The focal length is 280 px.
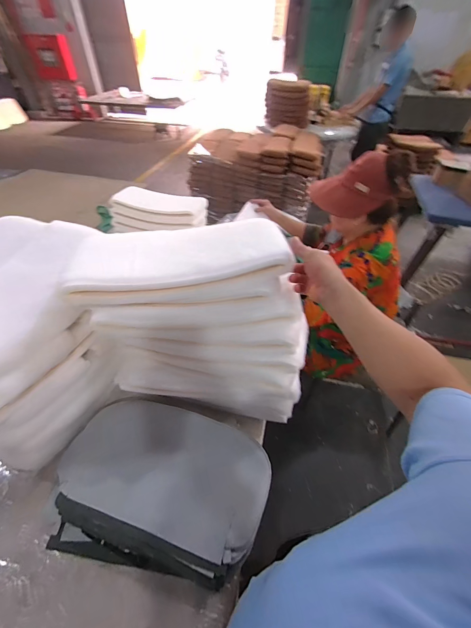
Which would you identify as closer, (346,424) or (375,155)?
(375,155)

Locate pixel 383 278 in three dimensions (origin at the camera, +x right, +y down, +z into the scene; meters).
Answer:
(0.514, -0.123, 0.960)

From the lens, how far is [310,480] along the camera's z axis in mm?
1327

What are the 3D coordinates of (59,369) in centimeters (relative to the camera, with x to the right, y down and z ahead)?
(-42.5, 13.4, 66.7)

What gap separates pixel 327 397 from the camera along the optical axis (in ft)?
5.084

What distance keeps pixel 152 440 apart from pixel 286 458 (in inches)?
36.05

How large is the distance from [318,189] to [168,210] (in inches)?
28.65

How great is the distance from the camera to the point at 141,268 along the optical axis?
53.8 cm

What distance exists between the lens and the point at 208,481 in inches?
24.87

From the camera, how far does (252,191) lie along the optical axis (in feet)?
7.930

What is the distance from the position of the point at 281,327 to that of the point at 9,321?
55.1 cm

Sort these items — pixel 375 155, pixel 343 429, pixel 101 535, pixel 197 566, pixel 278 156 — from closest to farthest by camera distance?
pixel 197 566
pixel 101 535
pixel 375 155
pixel 343 429
pixel 278 156

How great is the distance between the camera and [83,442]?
669 mm

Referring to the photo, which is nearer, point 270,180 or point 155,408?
point 155,408

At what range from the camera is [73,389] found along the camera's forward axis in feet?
2.368

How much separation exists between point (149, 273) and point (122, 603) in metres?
0.645

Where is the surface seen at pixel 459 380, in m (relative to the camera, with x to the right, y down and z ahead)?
(0.316, 0.094, 0.388)

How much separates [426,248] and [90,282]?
7.456ft

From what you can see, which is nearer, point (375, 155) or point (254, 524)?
point (254, 524)

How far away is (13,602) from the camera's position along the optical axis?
54.2 centimetres

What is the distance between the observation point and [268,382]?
2.059ft

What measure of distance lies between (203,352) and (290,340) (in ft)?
0.652

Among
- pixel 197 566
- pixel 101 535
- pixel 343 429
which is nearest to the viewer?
pixel 197 566
